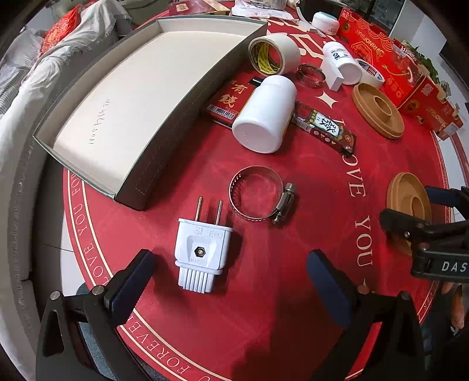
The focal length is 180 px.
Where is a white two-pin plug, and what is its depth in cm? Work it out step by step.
Location: (201, 251)
Opposite edges: (176, 239), (227, 250)
Size in pixels = √((227 - 176)² + (250 - 239)²) = 52 px
True size ≈ 2.8 cm
Distance = focal length × true size / size in pixels = 180 × 2.8 / 52 = 9.7 cm
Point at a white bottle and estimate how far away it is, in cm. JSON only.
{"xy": [259, 127], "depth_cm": 10.0}
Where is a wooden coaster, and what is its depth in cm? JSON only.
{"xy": [365, 97], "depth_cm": 13.2}
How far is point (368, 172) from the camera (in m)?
0.114
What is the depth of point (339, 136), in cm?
11.6
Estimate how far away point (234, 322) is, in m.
0.089
